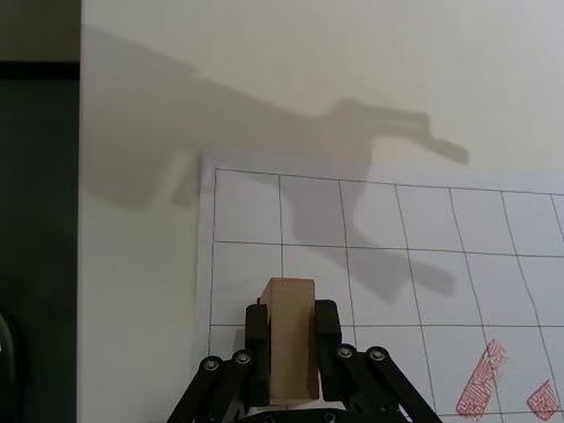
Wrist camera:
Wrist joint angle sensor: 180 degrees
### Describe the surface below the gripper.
It is a white surface with a sheet of white paper that has a hand-drawn grid on it.

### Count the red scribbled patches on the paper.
There are two red scribbled patches.

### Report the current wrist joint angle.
The wrist joint angle is 180 degrees.

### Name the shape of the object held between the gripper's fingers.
A rectangular block

### The spot @ [291, 345] — depth? Use centimetres.
roughly 16.3 cm

### How far does the camera sit from point [384, 279]? Use centimetres.
roughly 21.9 cm

